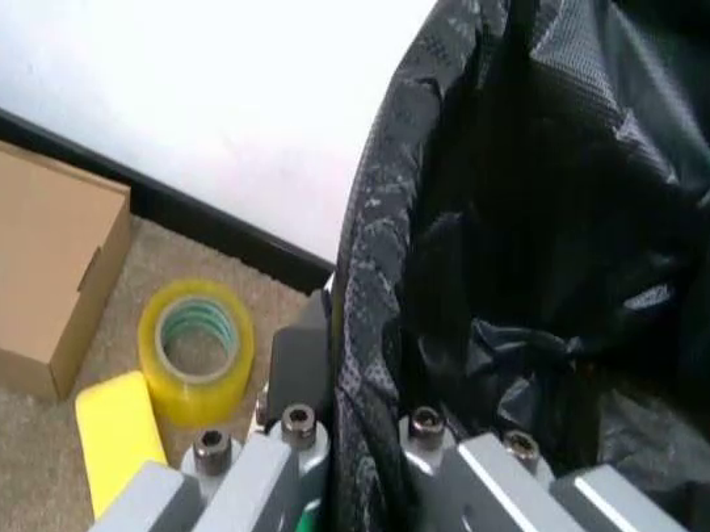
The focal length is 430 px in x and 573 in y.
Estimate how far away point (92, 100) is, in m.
0.48
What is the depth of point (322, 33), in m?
0.38
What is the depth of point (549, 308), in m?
0.17
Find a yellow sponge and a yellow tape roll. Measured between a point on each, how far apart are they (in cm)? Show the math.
Yellow sponge: at (116, 423), depth ≈ 39.8 cm
Yellow tape roll: at (189, 399), depth ≈ 42.5 cm
Offset across the image ≈ 6.4 cm
Depth offset = 42.5 − 39.8 = 2.7 cm
Distance = √(offset across the image² + depth offset²) = √(6.4² + 2.7²) = 6.9 cm
